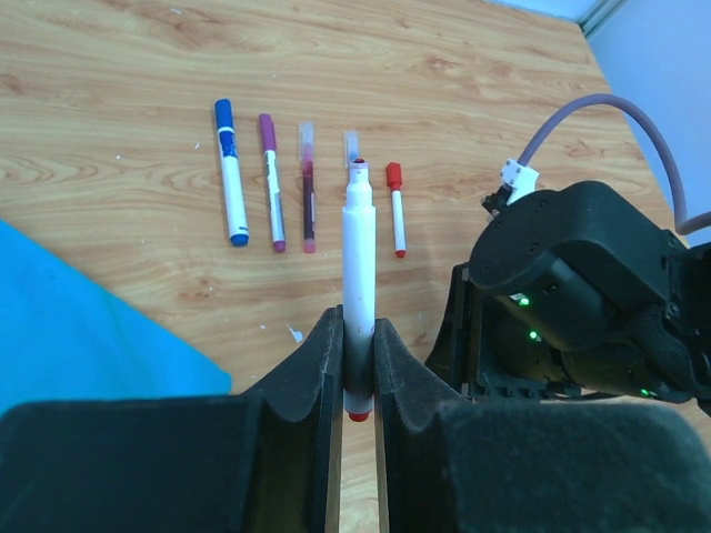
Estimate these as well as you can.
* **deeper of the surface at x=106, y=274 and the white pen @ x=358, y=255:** surface at x=106, y=274
